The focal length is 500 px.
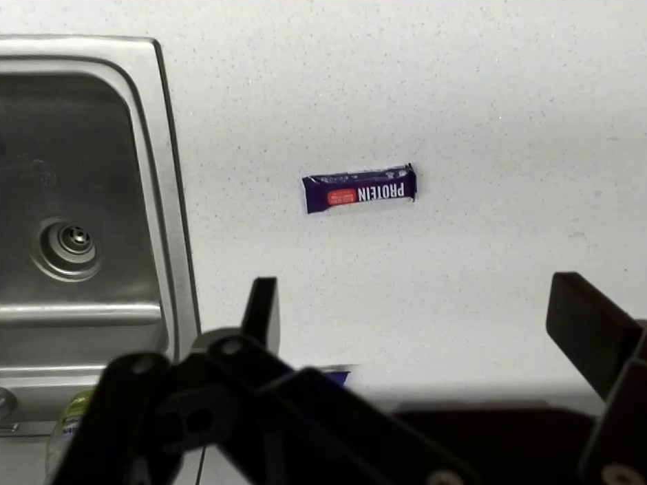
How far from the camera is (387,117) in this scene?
1.962 feet

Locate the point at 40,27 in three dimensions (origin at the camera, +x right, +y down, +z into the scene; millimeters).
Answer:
(-305, -232, 537)

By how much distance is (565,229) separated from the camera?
2.223 ft

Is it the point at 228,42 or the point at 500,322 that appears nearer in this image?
the point at 228,42

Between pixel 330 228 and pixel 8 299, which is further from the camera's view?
pixel 8 299

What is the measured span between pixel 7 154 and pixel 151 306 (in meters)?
0.307

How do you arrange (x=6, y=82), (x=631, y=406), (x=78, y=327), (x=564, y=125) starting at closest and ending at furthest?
(x=631, y=406) < (x=564, y=125) < (x=6, y=82) < (x=78, y=327)

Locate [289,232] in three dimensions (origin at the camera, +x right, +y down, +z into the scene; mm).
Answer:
(-45, -14, 659)

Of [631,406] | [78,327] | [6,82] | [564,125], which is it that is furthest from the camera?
[78,327]

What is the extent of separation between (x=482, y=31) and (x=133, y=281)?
0.629m

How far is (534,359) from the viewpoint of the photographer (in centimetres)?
77.2

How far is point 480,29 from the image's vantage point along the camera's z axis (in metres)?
0.560

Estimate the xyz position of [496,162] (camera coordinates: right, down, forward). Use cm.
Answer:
(21.7, -10.0, 63.0)

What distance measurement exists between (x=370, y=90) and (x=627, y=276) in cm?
45.7

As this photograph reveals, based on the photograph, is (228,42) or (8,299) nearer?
(228,42)

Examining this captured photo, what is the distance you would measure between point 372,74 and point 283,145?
0.133m

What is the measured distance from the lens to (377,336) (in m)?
0.741

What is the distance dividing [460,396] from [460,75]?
0.492 meters

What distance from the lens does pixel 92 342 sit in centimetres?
79.3

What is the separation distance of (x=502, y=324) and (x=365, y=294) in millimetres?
212

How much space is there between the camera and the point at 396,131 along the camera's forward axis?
60.6 centimetres

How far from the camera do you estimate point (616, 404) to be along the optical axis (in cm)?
8.5

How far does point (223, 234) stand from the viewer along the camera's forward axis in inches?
25.81
